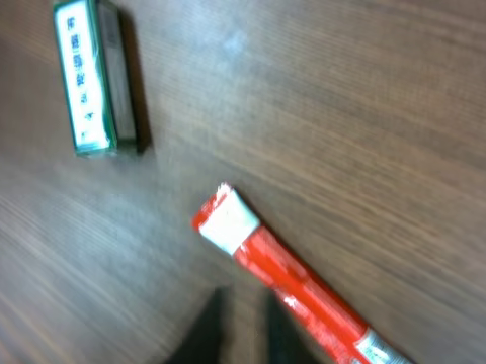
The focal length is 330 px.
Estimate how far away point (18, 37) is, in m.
0.25
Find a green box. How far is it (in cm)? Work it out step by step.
Location: (86, 18)
Edges: (64, 82), (126, 72)
Size in pixels = √((126 - 64)² + (82 - 72)²) = 63 px
Actual size ≈ 3.7 cm
Depth = focal length · actual size / size in pixels = 330 · 3.7 / 63 = 19.4 cm
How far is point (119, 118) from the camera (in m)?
0.20
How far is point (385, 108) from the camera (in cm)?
16.7
